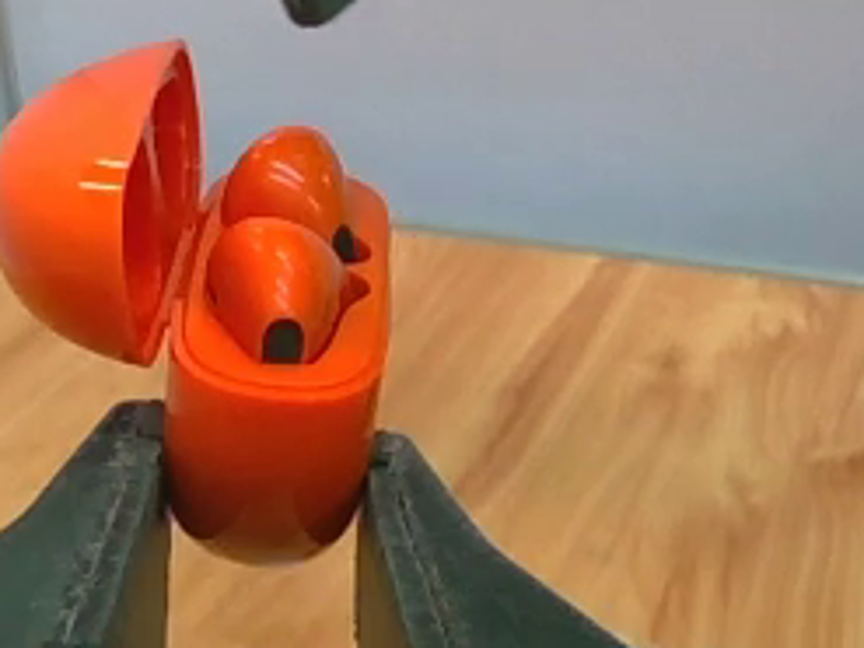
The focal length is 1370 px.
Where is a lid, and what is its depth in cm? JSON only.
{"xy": [92, 197], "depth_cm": 12.1}
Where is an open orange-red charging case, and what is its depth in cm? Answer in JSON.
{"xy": [271, 415], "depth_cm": 12.0}
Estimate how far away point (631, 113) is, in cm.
79.4
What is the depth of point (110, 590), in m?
0.095
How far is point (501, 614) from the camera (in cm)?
9.1
